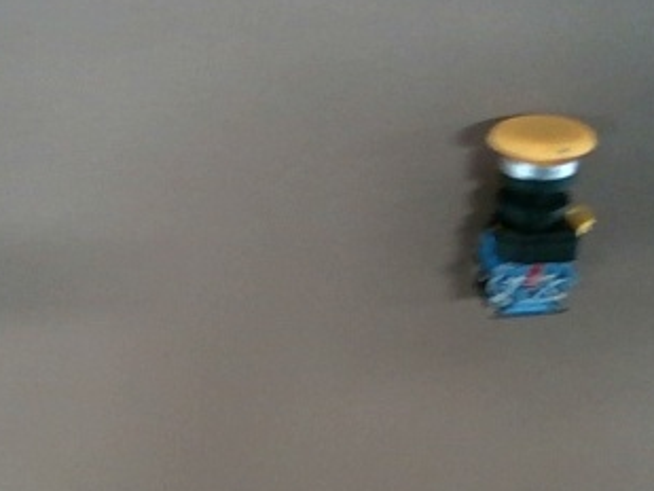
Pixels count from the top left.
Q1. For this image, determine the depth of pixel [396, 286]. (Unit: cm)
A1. 37.1 cm.

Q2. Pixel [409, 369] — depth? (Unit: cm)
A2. 39.0 cm.

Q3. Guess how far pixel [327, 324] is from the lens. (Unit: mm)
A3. 375 mm.

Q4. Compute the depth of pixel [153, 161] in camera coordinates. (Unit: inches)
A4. 13.1 in.

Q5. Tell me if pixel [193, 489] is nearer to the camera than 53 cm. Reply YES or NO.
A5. YES.

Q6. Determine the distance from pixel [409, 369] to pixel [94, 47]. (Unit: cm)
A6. 20.0 cm.

